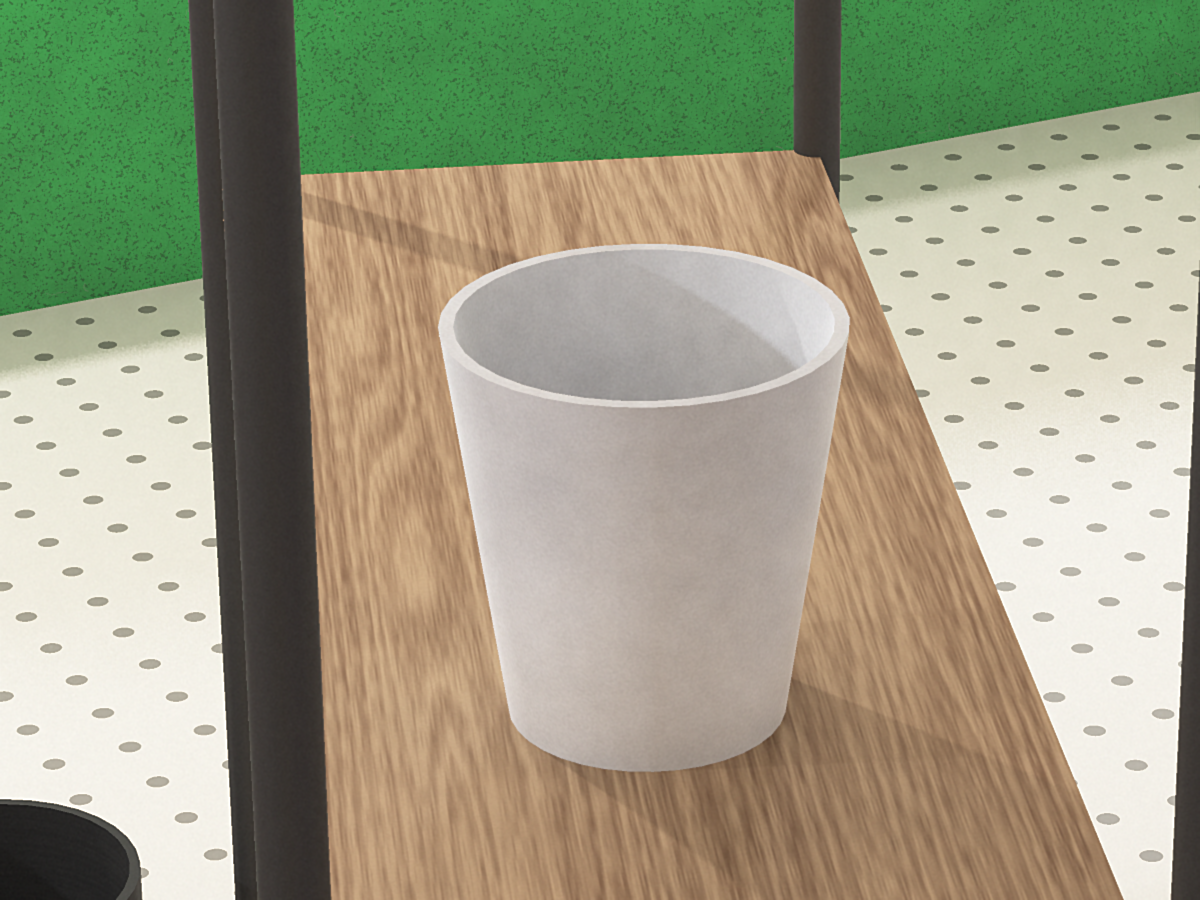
Please report the distance between the lens and the cup @ x=645, y=499. I need it in m. Roughly is fine. Reply in plain English.
Answer:
The cup @ x=645, y=499 lies at roughly 0.91 m from the camera.
Compare the depth of the surface at x=782, y=630 and the surface at x=1, y=732. Which is farther? Reply in plain English.
Answer:
Comparing the surface at x=782, y=630 with the surface at x=1, y=732, the object at greater depth is the surface at x=1, y=732.
In terms of distance to the camera, which is greater: the surface at x=60, y=825 or the surface at x=595, y=720? Reply in plain English.
Answer:
Of the surface at x=60, y=825 and the surface at x=595, y=720, the camera is farther from the surface at x=60, y=825.
is the surface at x=257, y=304 nearer to camera compared to the surface at x=415, y=601
(yes/no)
Answer:
yes
Find the distance between the surface at x=1, y=732 and the cup @ x=645, y=499. I need it in m. Roughly is fine. Reply in plain English.
Answer:
The Euclidean distance from the surface at x=1, y=732 to the cup @ x=645, y=499 measures 0.69 m.
Length of the straight line joining the surface at x=782, y=630 and the surface at x=463, y=363, in m? Roughly is fine. Reply in plain English.
Answer:
distance from the surface at x=782, y=630 to the surface at x=463, y=363 is roughly 0.09 m
